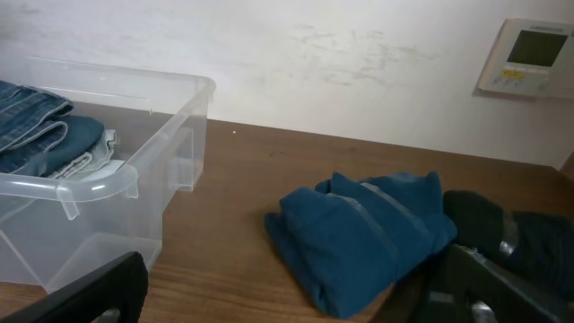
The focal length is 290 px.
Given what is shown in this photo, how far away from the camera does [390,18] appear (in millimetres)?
511

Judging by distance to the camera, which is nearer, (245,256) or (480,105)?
(245,256)

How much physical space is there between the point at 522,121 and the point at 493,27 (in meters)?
0.207

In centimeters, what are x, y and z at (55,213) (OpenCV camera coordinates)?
(-15.7, 3.7, 19.7)

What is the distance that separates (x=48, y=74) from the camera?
410 millimetres

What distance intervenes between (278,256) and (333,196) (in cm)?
9.2

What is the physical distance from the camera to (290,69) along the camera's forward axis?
0.575 m

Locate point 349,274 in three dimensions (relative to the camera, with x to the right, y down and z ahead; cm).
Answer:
(5.6, 9.8, 25.0)

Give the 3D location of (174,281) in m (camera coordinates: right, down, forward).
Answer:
(-0.107, 0.117, 0.281)

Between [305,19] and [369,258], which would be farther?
[305,19]

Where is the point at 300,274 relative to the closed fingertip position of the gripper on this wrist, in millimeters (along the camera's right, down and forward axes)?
(15, 77, 190)

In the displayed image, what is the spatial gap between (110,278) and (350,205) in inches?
9.90

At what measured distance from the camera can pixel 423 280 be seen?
31.1cm

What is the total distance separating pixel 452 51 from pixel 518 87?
14.5cm

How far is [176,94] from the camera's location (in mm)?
413

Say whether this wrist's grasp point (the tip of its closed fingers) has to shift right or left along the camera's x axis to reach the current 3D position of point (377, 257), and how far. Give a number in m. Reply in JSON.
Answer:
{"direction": "right", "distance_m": 0.085}

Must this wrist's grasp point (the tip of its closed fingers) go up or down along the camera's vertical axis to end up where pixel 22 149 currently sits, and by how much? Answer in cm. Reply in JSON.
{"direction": "up", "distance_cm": 4.7}

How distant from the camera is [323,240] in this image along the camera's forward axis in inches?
10.34

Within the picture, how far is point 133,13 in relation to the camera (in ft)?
1.805

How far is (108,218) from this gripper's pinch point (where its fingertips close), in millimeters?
178

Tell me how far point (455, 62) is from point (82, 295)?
631 millimetres

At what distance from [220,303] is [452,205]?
1.042ft

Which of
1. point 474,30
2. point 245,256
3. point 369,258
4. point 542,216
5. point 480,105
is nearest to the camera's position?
point 369,258

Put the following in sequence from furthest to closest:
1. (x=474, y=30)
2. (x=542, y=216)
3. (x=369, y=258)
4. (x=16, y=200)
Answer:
(x=474, y=30)
(x=542, y=216)
(x=369, y=258)
(x=16, y=200)

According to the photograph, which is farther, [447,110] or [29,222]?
[447,110]

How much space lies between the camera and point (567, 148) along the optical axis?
1.961ft

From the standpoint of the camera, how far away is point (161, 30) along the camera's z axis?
22.08 inches
